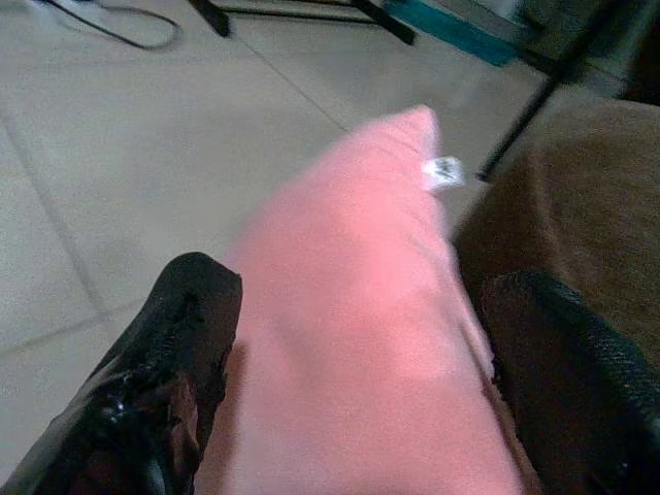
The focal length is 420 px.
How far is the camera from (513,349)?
8.7cm

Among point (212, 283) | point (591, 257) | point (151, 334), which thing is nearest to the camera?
point (151, 334)

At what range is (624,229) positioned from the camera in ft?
0.487

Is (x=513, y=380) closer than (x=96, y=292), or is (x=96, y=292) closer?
(x=513, y=380)

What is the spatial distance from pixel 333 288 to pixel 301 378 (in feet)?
0.098

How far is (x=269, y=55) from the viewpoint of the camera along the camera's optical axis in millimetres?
1043

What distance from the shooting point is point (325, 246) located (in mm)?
144

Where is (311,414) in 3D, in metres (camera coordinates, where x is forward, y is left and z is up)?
(0.096, 0.004, -0.039)

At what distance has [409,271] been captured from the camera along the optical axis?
13.0cm

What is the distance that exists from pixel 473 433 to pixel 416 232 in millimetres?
83

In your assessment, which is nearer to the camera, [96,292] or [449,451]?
[449,451]

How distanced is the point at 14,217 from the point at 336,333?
591mm

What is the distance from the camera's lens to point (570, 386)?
0.227 ft

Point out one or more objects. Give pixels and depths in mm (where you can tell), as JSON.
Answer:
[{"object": "pink pillow", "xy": [361, 310], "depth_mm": 113}, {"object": "small white tag", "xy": [443, 171]}]

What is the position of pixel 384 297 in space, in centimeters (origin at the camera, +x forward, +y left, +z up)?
(11.7, -1.5, -1.5)

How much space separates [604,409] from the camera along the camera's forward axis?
0.204 feet

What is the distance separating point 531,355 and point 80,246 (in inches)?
22.66

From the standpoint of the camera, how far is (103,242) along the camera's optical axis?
21.43 inches
